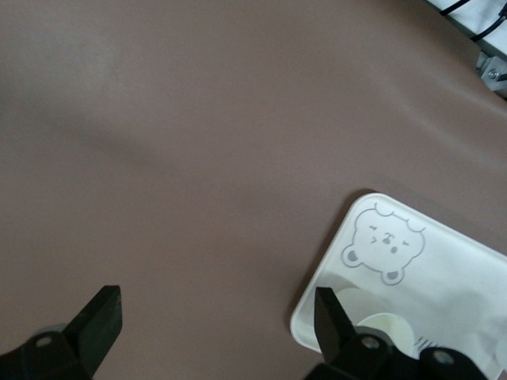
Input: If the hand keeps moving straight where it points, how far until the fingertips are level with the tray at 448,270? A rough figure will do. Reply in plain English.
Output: About 27 cm, forward only.
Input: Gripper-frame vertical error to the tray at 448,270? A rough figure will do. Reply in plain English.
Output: Shift 8 cm down.
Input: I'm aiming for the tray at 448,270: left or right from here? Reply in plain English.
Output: For the tray at 448,270, it's right.
